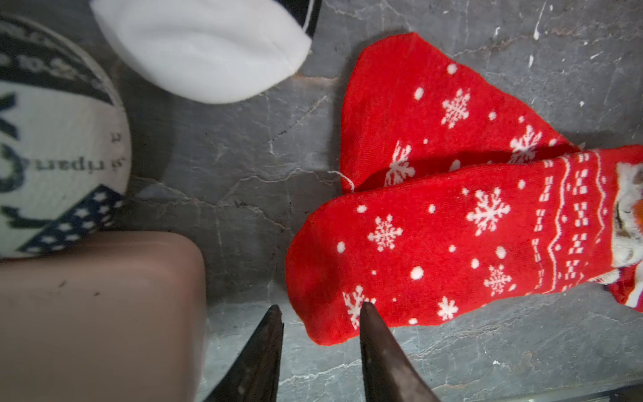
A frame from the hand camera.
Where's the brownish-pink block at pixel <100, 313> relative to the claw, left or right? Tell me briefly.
With the gripper as reference, the brownish-pink block at pixel <100, 313> sits to the left.

